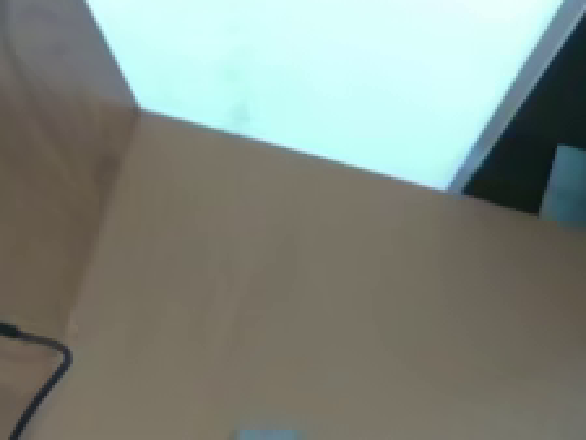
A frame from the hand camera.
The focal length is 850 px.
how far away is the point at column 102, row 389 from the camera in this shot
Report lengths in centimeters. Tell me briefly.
Somewhere near 88.3 cm.
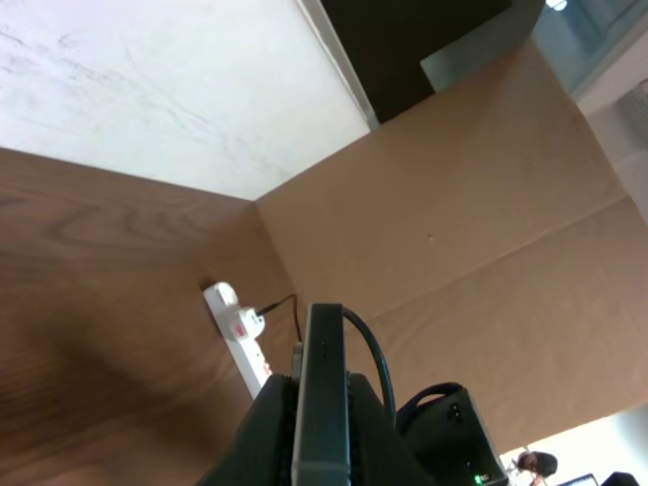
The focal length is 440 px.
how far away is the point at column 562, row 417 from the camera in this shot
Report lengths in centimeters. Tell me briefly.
Somewhere near 93.8 cm.
